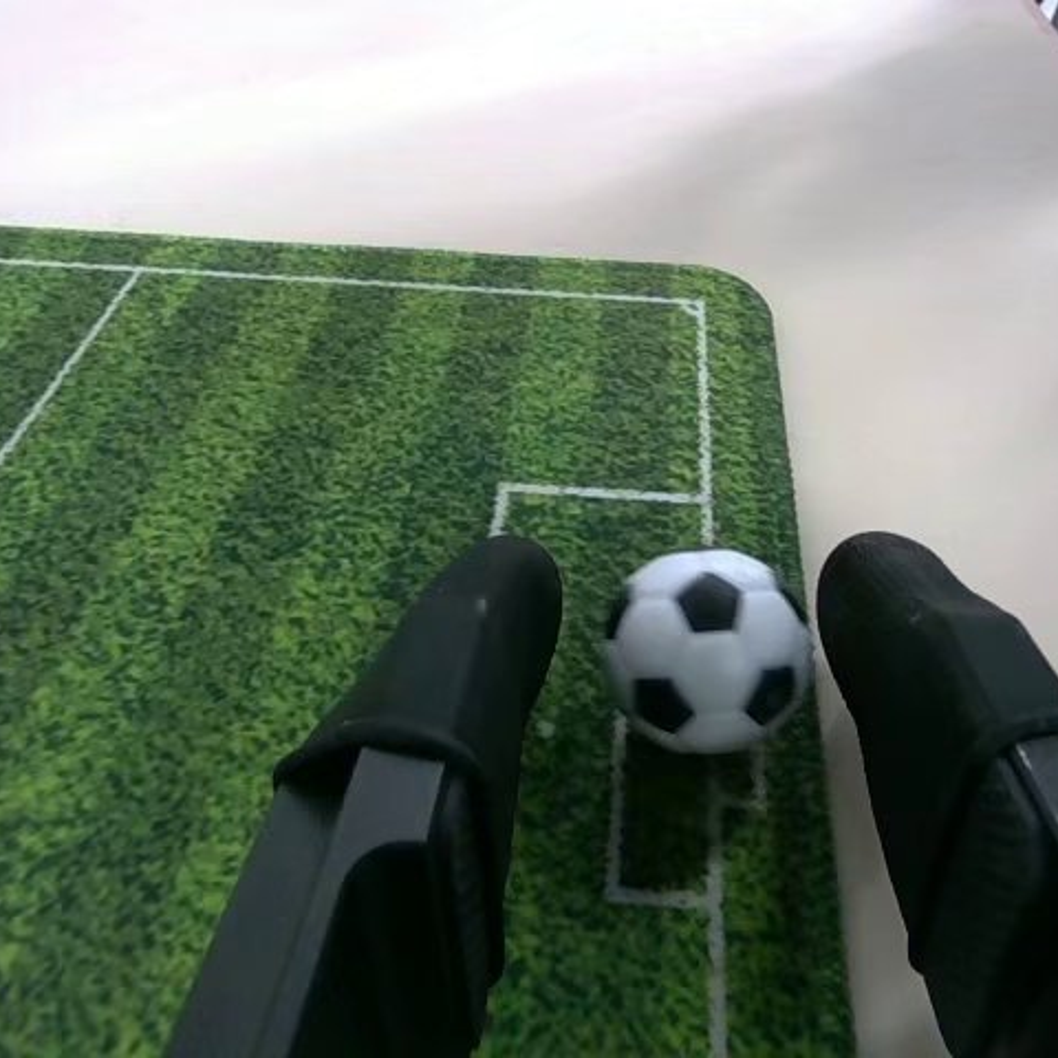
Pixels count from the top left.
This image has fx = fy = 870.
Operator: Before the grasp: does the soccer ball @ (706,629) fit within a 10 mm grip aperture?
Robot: No.
